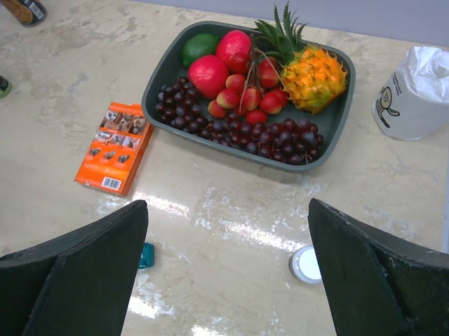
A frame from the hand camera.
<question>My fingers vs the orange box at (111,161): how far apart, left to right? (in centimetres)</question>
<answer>It comes to 21.8 centimetres to the left.</answer>
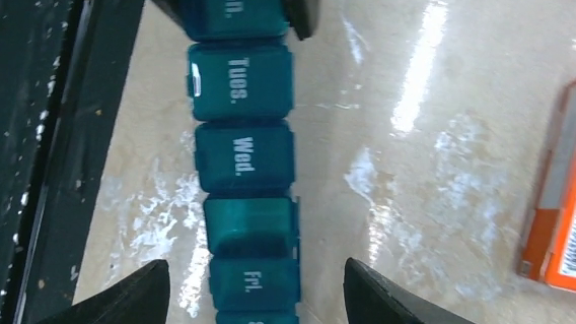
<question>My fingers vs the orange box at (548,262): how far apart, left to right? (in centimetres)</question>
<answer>It comes to 13.0 centimetres to the right.</answer>
